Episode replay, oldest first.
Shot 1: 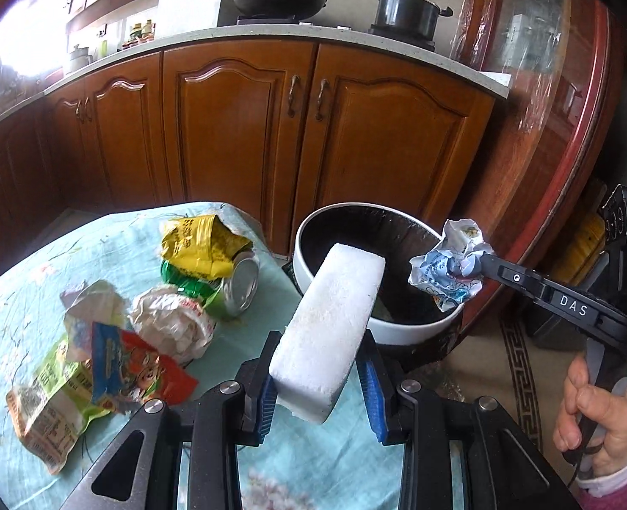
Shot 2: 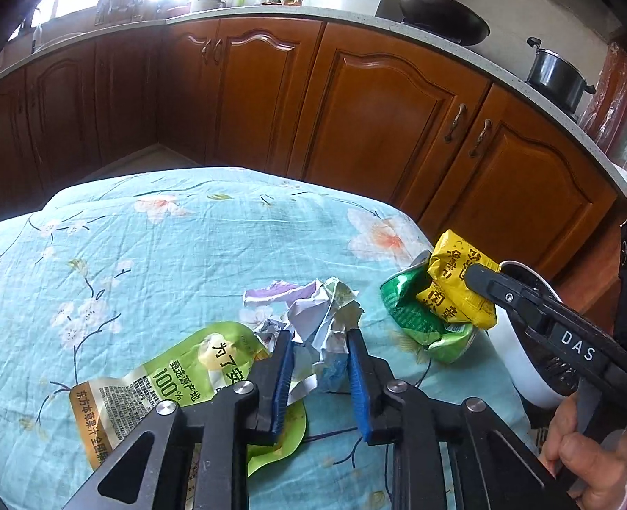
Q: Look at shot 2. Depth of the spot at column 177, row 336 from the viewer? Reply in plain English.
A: That's 15.6 centimeters.
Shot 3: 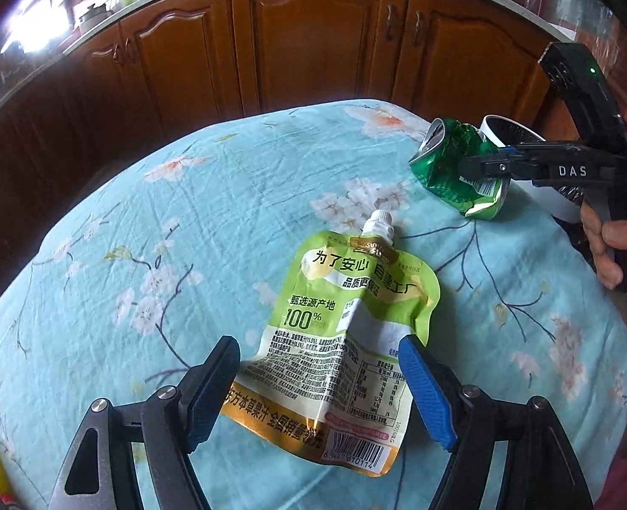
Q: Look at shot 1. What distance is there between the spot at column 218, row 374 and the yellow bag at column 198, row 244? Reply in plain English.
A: Just about 10.6 centimeters.
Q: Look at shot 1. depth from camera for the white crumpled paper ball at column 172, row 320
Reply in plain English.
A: About 16.4 centimeters from the camera.
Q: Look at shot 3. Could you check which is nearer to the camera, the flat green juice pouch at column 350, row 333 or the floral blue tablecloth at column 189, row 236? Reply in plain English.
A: The flat green juice pouch, I think.
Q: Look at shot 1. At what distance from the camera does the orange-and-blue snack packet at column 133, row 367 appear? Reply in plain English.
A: It's 14.1 centimeters away.
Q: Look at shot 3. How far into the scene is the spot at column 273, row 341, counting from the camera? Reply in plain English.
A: Its depth is about 12.2 centimeters.
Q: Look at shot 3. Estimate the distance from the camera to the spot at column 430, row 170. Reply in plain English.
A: 18.7 centimeters or so.
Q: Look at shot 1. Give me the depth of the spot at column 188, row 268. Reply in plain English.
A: Roughly 18.1 centimeters.
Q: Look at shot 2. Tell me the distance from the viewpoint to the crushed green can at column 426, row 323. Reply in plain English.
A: The depth is 17.7 centimeters.
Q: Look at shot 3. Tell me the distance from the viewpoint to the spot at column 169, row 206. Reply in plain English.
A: About 19.1 centimeters from the camera.
